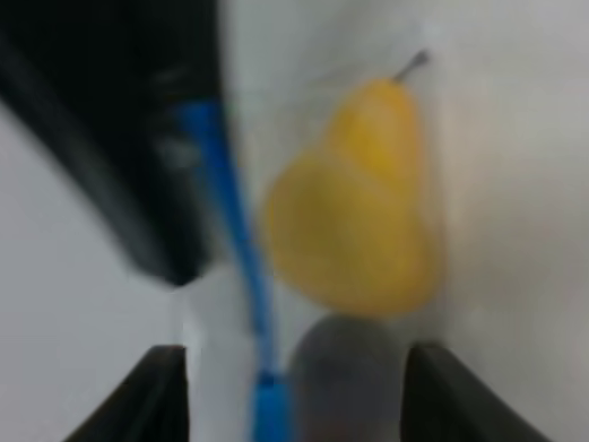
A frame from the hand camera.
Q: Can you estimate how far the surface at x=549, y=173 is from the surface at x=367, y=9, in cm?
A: approx 11.7 centimetres
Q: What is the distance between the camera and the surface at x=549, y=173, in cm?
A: It's roughly 25.0 centimetres from the lens.
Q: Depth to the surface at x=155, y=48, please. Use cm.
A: Depth: 11.2 centimetres.
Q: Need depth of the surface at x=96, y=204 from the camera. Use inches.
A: 4.9 inches.
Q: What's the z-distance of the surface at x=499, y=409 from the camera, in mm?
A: Somewhere near 96 millimetres.
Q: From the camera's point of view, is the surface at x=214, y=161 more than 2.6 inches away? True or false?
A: true
